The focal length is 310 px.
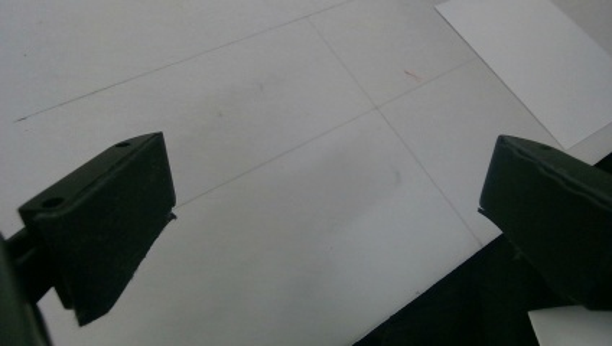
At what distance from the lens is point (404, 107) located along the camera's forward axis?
21.3 centimetres

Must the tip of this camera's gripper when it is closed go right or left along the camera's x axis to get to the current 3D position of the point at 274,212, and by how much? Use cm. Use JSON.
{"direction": "left", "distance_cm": 2.2}

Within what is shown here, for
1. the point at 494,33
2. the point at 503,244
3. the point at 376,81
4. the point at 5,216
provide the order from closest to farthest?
the point at 5,216 < the point at 503,244 < the point at 376,81 < the point at 494,33

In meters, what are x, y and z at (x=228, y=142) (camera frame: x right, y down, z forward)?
(-0.046, -0.019, 0.188)

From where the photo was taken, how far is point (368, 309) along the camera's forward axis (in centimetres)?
16.1

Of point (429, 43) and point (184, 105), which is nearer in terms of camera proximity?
point (184, 105)

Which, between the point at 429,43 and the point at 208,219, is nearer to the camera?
the point at 208,219

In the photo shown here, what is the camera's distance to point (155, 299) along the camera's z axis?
151 mm

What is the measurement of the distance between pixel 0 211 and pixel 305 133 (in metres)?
0.166

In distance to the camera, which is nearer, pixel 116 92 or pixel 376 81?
pixel 116 92

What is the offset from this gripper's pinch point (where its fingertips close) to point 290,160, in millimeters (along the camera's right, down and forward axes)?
(-14, -3, 80)

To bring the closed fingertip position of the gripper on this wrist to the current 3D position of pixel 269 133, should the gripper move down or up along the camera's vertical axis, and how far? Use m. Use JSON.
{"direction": "up", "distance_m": 0.020}

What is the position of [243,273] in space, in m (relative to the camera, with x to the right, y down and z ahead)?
(-0.032, 0.051, 0.161)

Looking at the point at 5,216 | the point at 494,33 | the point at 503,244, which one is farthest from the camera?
the point at 494,33

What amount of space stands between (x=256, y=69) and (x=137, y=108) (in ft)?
0.257

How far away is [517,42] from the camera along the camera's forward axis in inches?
9.80

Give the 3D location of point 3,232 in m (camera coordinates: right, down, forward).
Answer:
(-0.152, 0.030, 0.156)

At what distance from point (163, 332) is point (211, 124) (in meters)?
0.114

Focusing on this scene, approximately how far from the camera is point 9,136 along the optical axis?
174 mm

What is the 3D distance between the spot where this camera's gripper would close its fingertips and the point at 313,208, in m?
0.075

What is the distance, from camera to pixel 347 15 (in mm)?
240

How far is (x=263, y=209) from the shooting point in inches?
6.87

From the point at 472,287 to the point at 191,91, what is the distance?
0.673 ft

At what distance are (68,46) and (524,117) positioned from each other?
31.3cm

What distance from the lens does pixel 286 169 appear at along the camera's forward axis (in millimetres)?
185

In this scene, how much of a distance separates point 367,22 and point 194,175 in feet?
0.566

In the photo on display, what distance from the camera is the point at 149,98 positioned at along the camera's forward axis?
0.636ft
